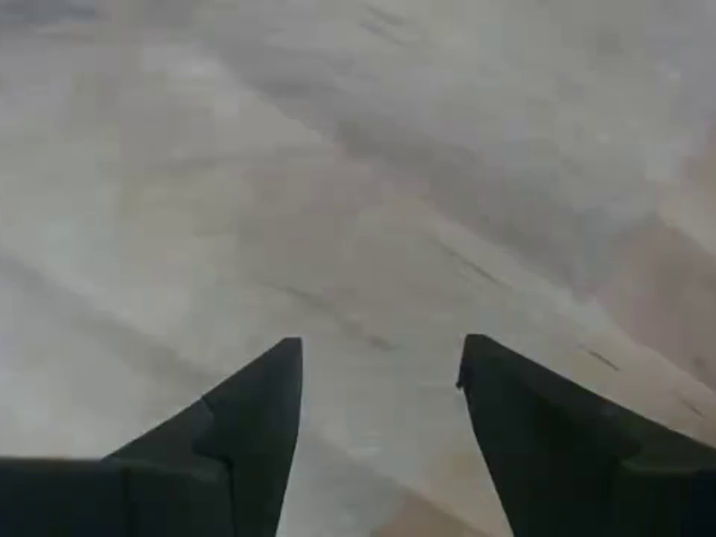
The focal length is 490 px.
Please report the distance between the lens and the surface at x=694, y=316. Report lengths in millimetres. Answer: About 152 mm
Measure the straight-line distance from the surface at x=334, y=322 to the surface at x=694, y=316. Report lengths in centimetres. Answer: About 11.1 cm
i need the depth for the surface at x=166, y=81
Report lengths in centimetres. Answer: About 14.0 cm
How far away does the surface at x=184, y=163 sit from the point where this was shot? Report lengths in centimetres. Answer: About 14.5 cm
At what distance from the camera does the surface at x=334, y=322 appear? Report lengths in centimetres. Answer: About 15.4 cm
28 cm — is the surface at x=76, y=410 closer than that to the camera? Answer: Yep
